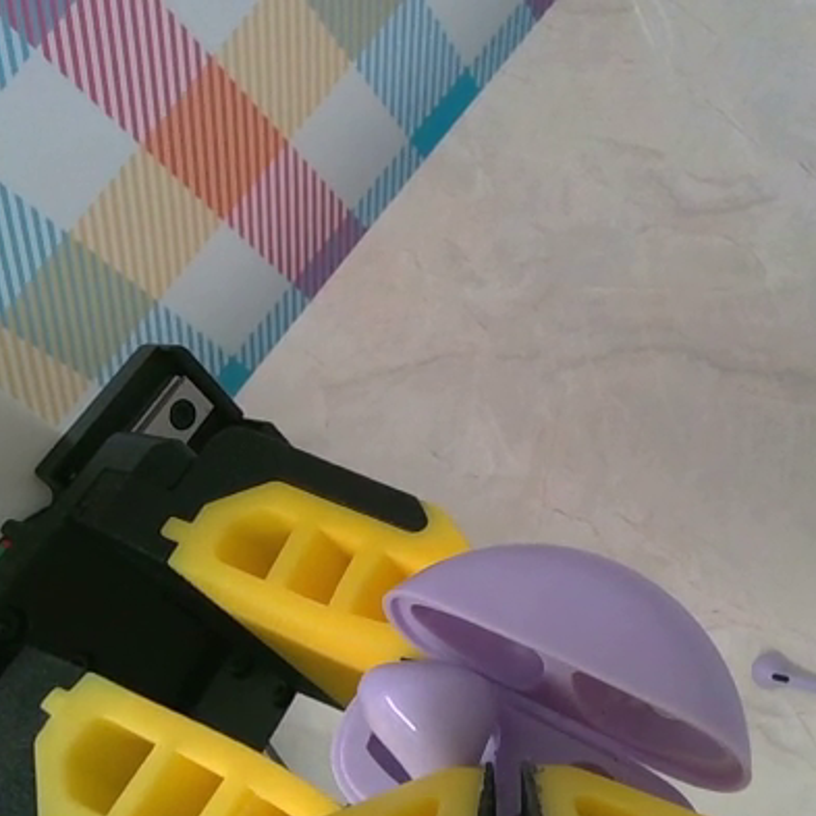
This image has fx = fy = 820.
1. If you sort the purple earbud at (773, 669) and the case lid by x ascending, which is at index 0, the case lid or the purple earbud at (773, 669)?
the case lid
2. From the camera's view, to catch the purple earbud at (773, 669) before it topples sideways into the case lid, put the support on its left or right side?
left
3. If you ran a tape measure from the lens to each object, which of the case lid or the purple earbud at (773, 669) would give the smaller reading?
the case lid
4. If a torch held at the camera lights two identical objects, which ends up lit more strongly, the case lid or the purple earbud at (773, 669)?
the case lid
